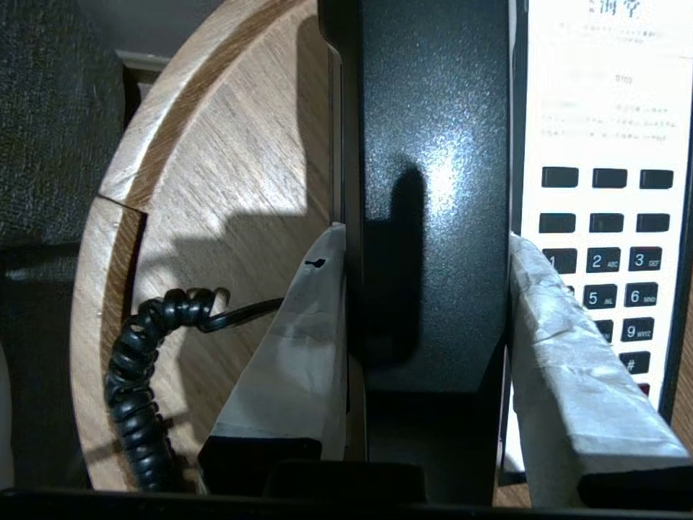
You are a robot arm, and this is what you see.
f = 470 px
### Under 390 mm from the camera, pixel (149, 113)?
Yep.

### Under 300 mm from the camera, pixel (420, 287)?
Yep.

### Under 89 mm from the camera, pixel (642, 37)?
Nope.

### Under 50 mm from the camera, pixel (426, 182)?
Nope.

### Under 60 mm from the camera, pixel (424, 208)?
Nope.

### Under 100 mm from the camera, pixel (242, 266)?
Nope.

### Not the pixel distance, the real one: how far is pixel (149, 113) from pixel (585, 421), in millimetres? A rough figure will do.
184 mm.

